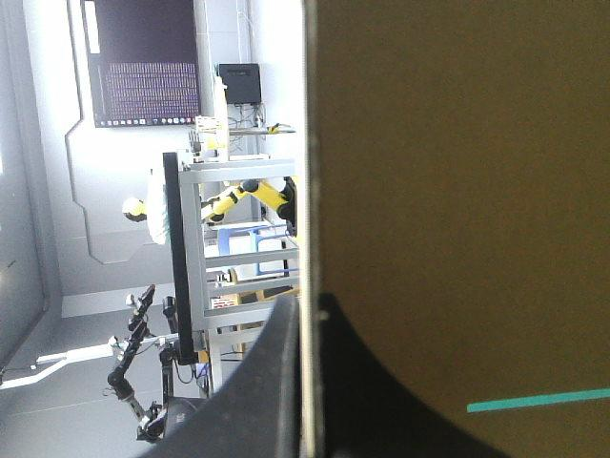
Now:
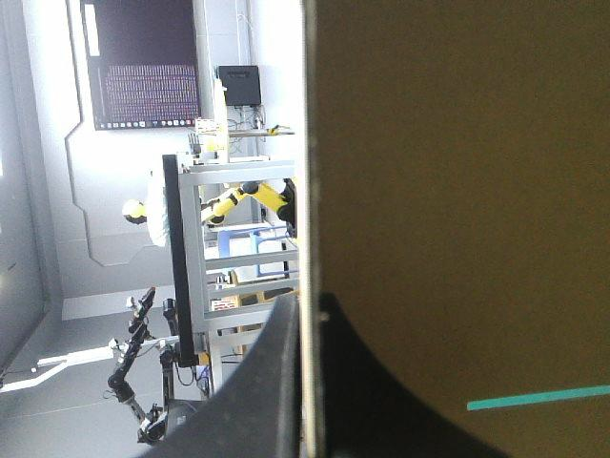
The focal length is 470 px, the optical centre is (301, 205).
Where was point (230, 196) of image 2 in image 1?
[230, 194]
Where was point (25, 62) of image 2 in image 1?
[25, 59]
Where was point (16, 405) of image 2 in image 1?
[16, 402]
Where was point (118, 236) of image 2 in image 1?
[118, 233]
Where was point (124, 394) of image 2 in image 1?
[123, 392]
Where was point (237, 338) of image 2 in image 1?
[237, 336]
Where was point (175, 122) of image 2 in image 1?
[175, 120]
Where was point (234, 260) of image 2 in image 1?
[234, 259]
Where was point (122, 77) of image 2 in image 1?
[122, 75]
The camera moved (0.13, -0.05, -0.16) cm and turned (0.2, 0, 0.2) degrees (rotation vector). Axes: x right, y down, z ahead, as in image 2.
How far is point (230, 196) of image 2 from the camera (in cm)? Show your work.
In image 1: (230, 194)
Lens distortion: small
Corrected for the turn = (230, 194) rotated by (-0.2, 0, -0.2) degrees = (230, 196)
Parallax in x = 230 - 230 = 0 px, too small to triangulate
Depth: about 344.6 cm
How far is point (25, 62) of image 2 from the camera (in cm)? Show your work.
In image 1: (25, 59)
Lens distortion: small
Corrected for the turn = (25, 59) rotated by (-0.2, 0, -0.2) degrees = (25, 62)
Parallax in x = 25 - 25 = 0 px, too small to triangulate
Depth: about 516.4 cm
